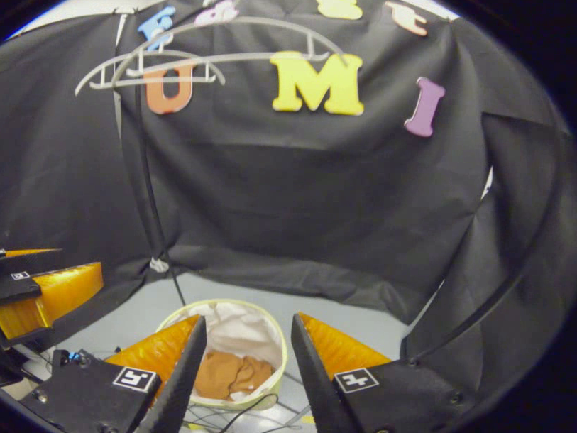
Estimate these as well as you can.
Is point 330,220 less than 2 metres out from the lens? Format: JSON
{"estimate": true}

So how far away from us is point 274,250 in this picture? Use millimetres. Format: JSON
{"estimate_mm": 1074}

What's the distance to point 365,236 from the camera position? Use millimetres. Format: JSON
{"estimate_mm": 986}

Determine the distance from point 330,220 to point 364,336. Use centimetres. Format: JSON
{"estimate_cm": 63}

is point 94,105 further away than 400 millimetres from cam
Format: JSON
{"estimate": true}

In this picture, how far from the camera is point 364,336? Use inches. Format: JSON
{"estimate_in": 35}

